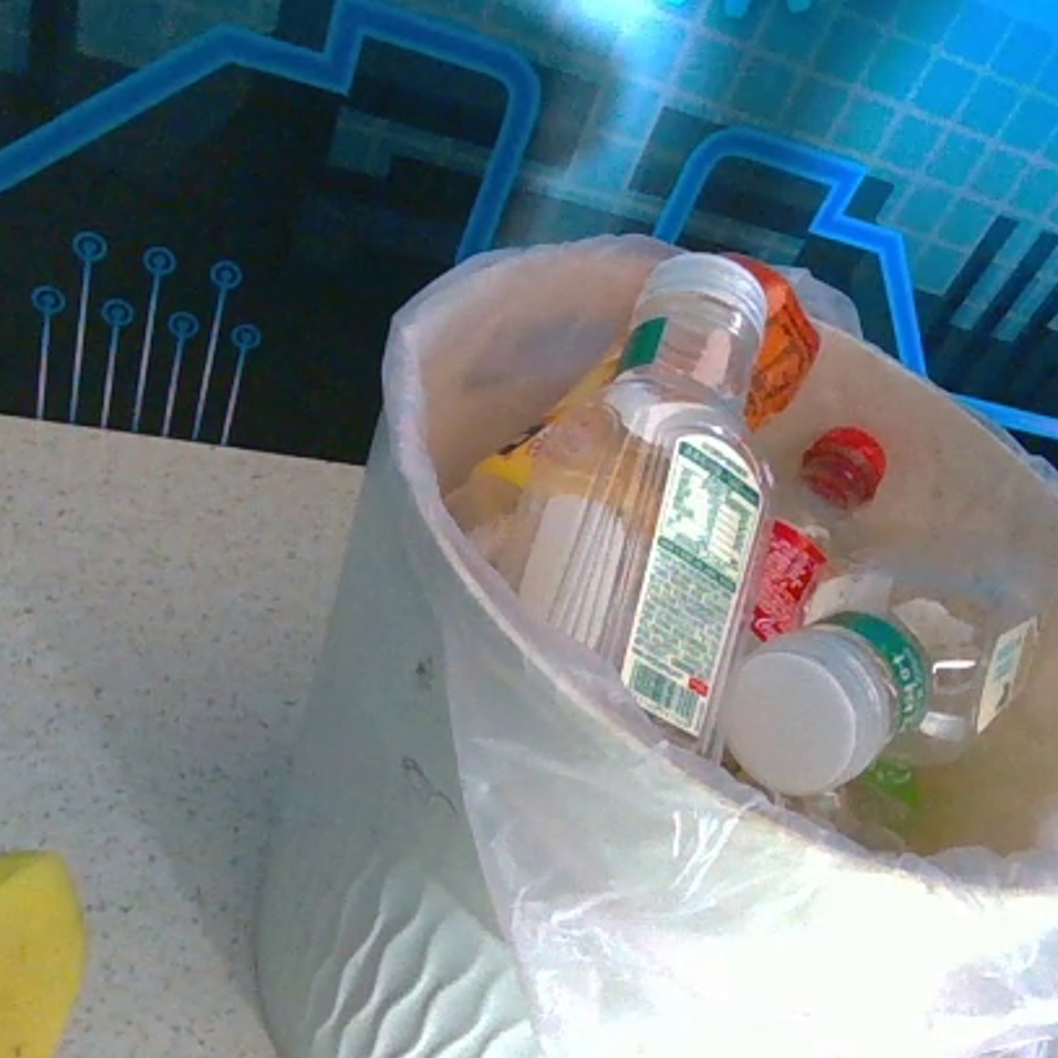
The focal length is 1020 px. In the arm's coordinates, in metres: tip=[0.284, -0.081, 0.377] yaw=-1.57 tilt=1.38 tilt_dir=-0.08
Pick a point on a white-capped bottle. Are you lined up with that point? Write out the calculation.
White-capped bottle: at (822, 705)
Spot straight below the gripper: below the picture
Offset right in the picture ~ 0.096 m
Offset up in the picture ~ 0.119 m
Picture right, in the arm's axes = (cos(yaw), sin(yaw)) = (cos(-1.57), sin(-1.57)) = (0.001, -1.000)
Picture up, in the arm's axes = (-sin(yaw), cos(yaw)) = (1.000, 0.001)
Move = offset right * picture right + offset up * picture up = 0.096 * (0.001, -1.000) + 0.119 * (1.000, 0.001) = (0.119, -0.096) m
Goal = tip + move = (0.284, -0.081) + (0.119, -0.096) = (0.403, -0.177) m
Distance to move = sqrt(0.119**2 + (-0.096)**2) = 0.153 m
Lined up (within 0.02 m)? 0.153 >= 0.02, so no
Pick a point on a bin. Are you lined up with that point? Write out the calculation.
Bin: at (412, 960)
Spot straight below the gripper: below the picture
Offset right in the picture ~ 0.032 m
Offset up in the picture ~ 0.103 m
Picture right, in the arm's axes = (cos(yaw), sin(yaw)) = (cos(-1.57), sin(-1.57)) = (0.001, -1.000)
Picture up, in the arm's axes = (-sin(yaw), cos(yaw)) = (1.000, 0.001)
Move = offset right * picture right + offset up * picture up = 0.032 * (0.001, -1.000) + 0.103 * (1.000, 0.001) = (0.103, -0.032) m
Goal = tip + move = (0.284, -0.081) + (0.103, -0.032) = (0.387, -0.113) m
Distance to move = sqrt(0.103**2 + (-0.032)**2) = 0.108 m
Lined up (within 0.02 m)? 0.108 >= 0.02, so no
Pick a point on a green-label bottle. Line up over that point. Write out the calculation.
Green-label bottle: at (684, 534)
Spot straight below the gripper: below the picture
Offset right in the picture ~ 0.051 m
Offset up in the picture ~ 0.145 m
Picture right, in the arm's axes = (cos(yaw), sin(yaw)) = (cos(-1.57), sin(-1.57)) = (0.001, -1.000)
Picture up, in the arm's axes = (-sin(yaw), cos(yaw)) = (1.000, 0.001)
Move = offset right * picture right + offset up * picture up = 0.051 * (0.001, -1.000) + 0.145 * (1.000, 0.001) = (0.145, -0.051) m
Goal = tip + move = (0.284, -0.081) + (0.145, -0.051) = (0.429, -0.132) m
Distance to move = sqrt(0.145**2 + (-0.051)**2) = 0.154 m
Already lined up (within 0.02 m)? 0.154 >= 0.02, so no
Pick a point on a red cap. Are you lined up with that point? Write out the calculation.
Red cap: at (846, 464)
Spot straight below the gripper: below the picture
Offset right in the picture ~ 0.152 m
Offset up in the picture ~ 0.281 m
Picture right, in the arm's axes = (cos(yaw), sin(yaw)) = (cos(-1.57), sin(-1.57)) = (0.001, -1.000)
Picture up, in the arm's axes = (-sin(yaw), cos(yaw)) = (1.000, 0.001)
Move = offset right * picture right + offset up * picture up = 0.152 * (0.001, -1.000) + 0.281 * (1.000, 0.001) = (0.281, -0.152) m
Goal = tip + move = (0.284, -0.081) + (0.281, -0.152) = (0.565, -0.233) m
Distance to move = sqrt(0.281**2 + (-0.152)**2) = 0.319 m
Lined up (within 0.02 m)? 0.319 >= 0.02, so no
